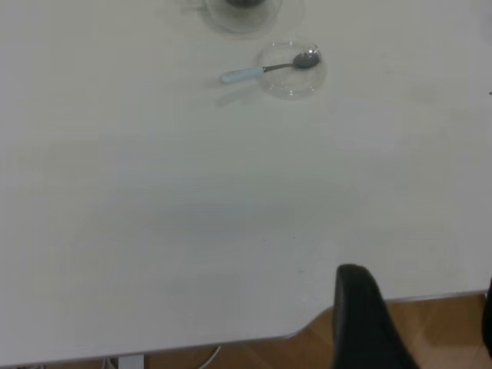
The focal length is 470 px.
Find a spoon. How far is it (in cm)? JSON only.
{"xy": [308, 59], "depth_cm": 58.6}
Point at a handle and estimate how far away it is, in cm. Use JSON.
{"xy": [236, 76], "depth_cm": 57.3}
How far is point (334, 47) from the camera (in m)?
0.601
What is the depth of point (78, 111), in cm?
54.2
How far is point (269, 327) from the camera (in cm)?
45.5
